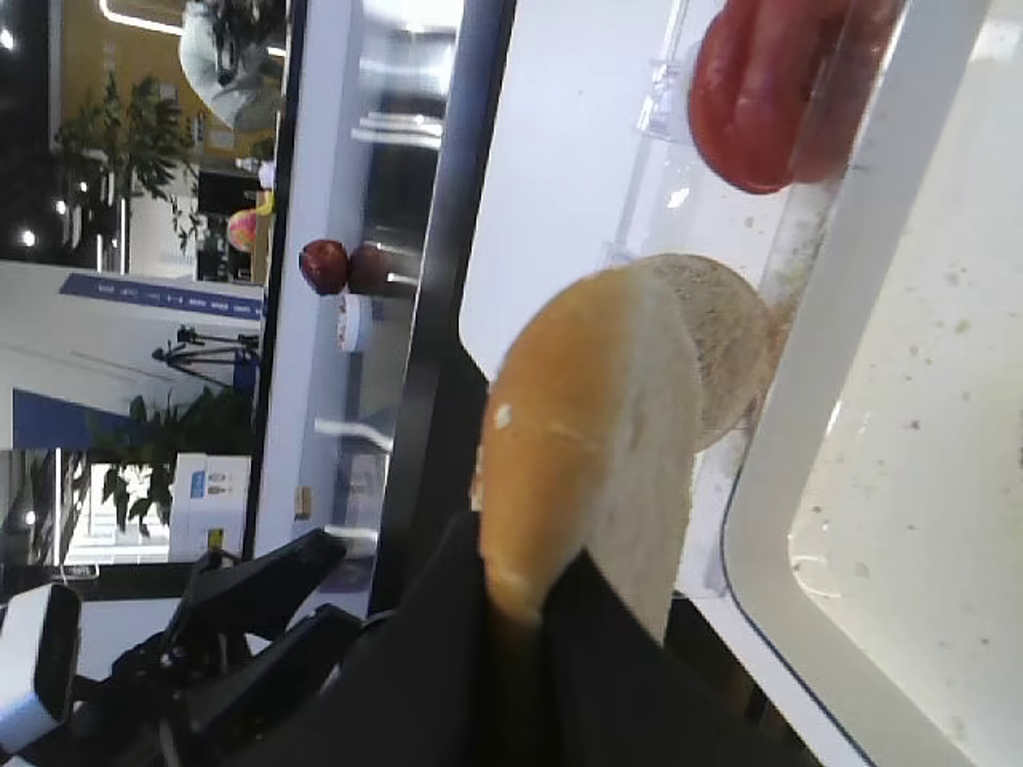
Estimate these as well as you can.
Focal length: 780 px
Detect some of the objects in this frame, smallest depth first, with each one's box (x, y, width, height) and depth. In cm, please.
white plastic tray: [460, 0, 563, 767]; 27.4 cm
red tomato: [689, 0, 211, 193]; 27.6 cm
clear plastic container: [598, 0, 300, 596]; 40.7 cm
white cutting board: [460, 0, 215, 380]; 55.2 cm
dark red apple: [299, 240, 49, 56]; 118.4 cm
white cardboard box: [169, 454, 82, 107]; 194.4 cm
green potted plant: [90, 387, 164, 148]; 464.9 cm
green potted plant: [56, 74, 144, 175]; 482.7 cm

